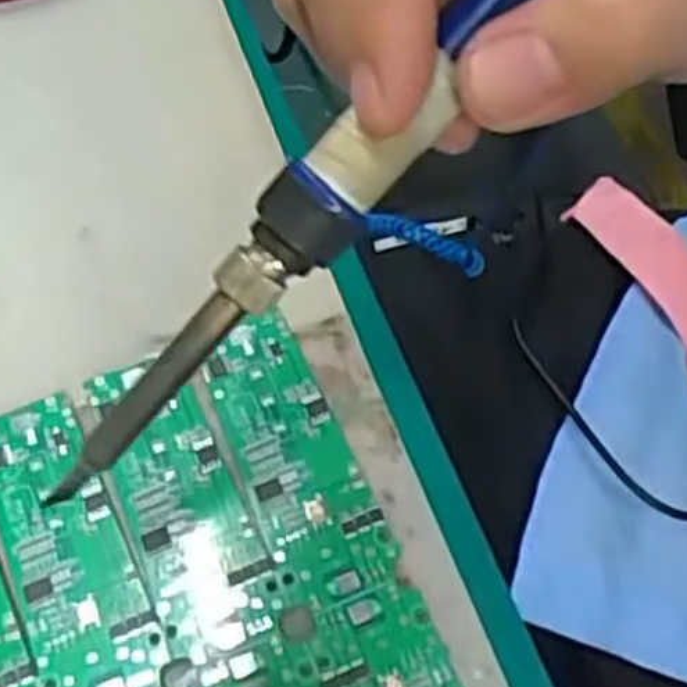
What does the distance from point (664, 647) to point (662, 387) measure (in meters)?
0.103

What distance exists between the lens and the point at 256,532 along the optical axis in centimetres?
25.7

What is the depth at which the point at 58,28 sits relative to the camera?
1.022ft

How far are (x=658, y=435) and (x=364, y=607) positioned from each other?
0.780ft

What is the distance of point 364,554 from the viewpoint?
0.256 meters

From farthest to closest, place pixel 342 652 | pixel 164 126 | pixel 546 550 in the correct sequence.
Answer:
pixel 546 550 → pixel 164 126 → pixel 342 652

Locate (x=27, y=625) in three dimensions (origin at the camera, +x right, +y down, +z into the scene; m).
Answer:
(-0.073, 0.065, 0.248)

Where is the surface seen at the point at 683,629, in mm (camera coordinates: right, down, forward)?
(133, 112, 433)

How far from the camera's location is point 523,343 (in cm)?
46.3

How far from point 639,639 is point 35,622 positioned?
0.269 metres

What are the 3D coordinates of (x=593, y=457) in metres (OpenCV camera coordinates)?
(0.105, 0.047, 0.456)

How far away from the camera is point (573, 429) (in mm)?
460

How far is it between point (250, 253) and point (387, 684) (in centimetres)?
10.7

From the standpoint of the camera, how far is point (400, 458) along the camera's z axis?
273mm

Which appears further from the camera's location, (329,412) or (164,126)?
(164,126)

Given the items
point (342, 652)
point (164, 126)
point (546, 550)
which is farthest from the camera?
point (546, 550)

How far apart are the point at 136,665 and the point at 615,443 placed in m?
0.266

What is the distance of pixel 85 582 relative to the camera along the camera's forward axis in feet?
0.825

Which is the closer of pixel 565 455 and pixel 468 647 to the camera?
pixel 468 647

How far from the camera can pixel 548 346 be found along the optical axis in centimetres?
46.2

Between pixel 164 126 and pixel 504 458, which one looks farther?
pixel 504 458

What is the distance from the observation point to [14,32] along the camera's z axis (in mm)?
313

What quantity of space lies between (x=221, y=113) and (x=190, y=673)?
0.153 m
